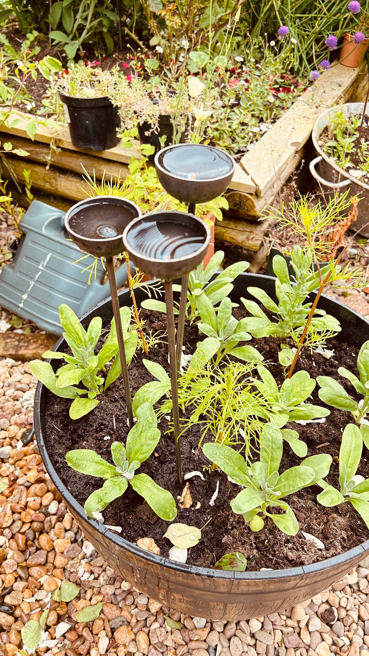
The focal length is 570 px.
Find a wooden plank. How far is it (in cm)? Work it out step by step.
Position in the image: (295, 128)
Opposite edges: (253, 181), (346, 67)
Span in pixels = √((346 - 253)² + (181 - 67)²) = 147 px
Physical span ≈ 47.3 cm
Distance = focal length × physical span / span in pixels = 570 × 47.3 / 147 = 183.4 cm
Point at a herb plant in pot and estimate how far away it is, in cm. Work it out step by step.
Position in the image: (89, 106)
Opposite edges: (79, 61), (100, 150)
Span in pixels = √((100 - 79)² + (150 - 61)²) = 91 px
Physical span ≈ 26.3 cm
Distance = focal length × physical span / span in pixels = 570 × 26.3 / 91 = 164.7 cm
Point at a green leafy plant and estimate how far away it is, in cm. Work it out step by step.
Position in the image: (266, 481)
Opposite edges: (202, 449), (311, 485)
Span in pixels = √((311 - 202)² + (485 - 449)²) = 115 px
Physical span ≈ 17.4 cm
Distance = focal length × physical span / span in pixels = 570 × 17.4 / 115 = 86.2 cm
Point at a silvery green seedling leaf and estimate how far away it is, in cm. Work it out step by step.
Position in the image: (350, 451)
Opposite edges: (341, 486), (353, 424)
Span in pixels = √((353 - 341)² + (486 - 424)²) = 63 px
Physical span ≈ 10.1 cm
Distance = focal length × physical span / span in pixels = 570 × 10.1 / 63 = 91.4 cm
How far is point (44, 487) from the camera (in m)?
1.26
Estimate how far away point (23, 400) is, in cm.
147.5
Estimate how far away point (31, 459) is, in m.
1.32
